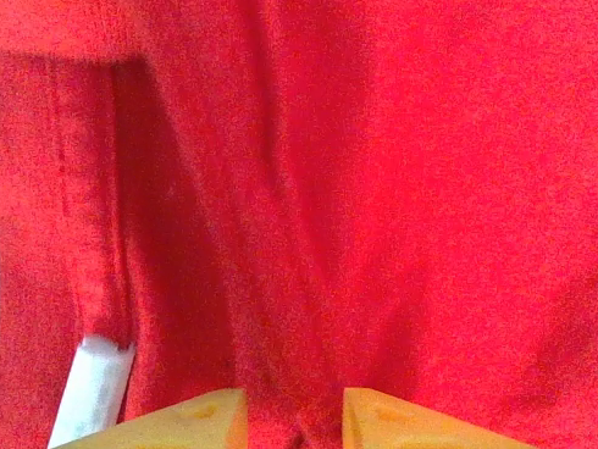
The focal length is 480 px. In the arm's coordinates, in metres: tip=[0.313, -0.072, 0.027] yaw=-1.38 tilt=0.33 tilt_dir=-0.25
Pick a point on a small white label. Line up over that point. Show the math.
Small white label: at (93, 387)
Going straight down, the gripper lands at: (293, 410)
Offset right in the image: about -0.039 m
Offset up in the image: about 0.005 m
Image right, in the arm's axes = (cos(yaw), sin(yaw)) = (cos(-1.38), sin(-1.38)) = (0.190, -0.982)
Image up, in the arm's axes = (-sin(yaw), cos(yaw)) = (0.982, 0.190)
Move = offset right * image right + offset up * image up = -0.039 * (0.190, -0.982) + 0.005 * (0.982, 0.190) = (-0.002, 0.039) m
Goal = tip + move = (0.313, -0.072) + (-0.002, 0.039) = (0.311, -0.033) m
Distance to move = sqrt((-0.002)^2 + 0.039^2) = 0.039 m
Already lined up (within 0.02 m)? 0.039 >= 0.02, so no
